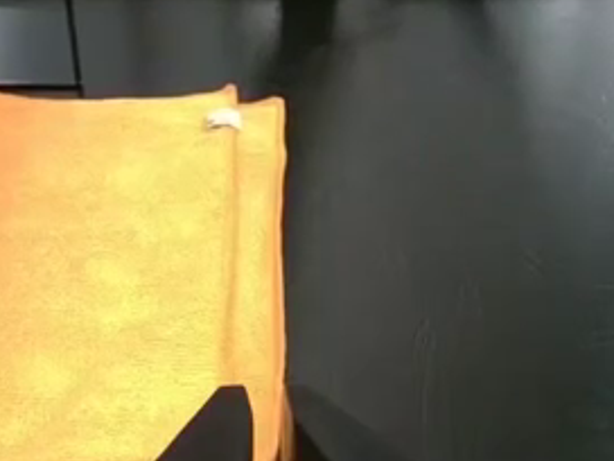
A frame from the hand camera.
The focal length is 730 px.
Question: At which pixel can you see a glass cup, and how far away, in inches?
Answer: I can't answer that: there isn't a glass cup in the photo.

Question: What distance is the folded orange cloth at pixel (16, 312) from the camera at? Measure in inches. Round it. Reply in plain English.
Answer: That's 11 inches.

